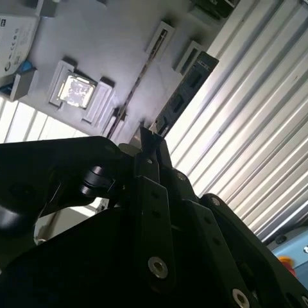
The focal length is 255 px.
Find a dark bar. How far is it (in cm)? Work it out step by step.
Position in the image: (189, 93)
Opposite edges: (155, 132), (210, 56)
Apparent size = √((210 − 155)² + (132 − 56)²) = 94 px
Actual size ≈ 5.3 cm
Distance = focal length × actual size ÷ apparent size = 255 × 5.3 ÷ 94 = 14.4 cm
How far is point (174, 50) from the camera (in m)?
0.273
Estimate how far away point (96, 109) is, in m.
0.300
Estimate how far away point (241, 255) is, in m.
0.094
